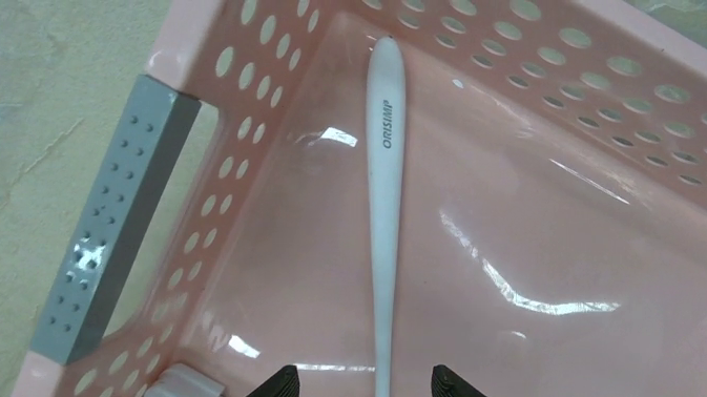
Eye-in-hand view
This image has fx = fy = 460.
Question: Does the hand's line of travel pass the slim white plastic toothbrush seen at (381, 241) at a distance of 1.8 cm or less?
A) No
B) Yes
Answer: B

Question: If I wanted my jaws lined up with the pink perforated plastic basket seen at (654, 116), how far would I slide sideways?
A) left 8.6 cm
B) right 8.6 cm
Answer: B

Question: how far do the fingers have to go forward to get to the pink perforated plastic basket seen at (654, 116)
A) 7.5 cm
B) 1.3 cm
C) 4.2 cm
D) 2.3 cm
Answer: C

Question: Determine the axial distance between the fingertips and the slim white plastic toothbrush seen at (381, 241).
A) 10.4 cm
B) 2.1 cm
C) 3.6 cm
D) 6.1 cm
Answer: D

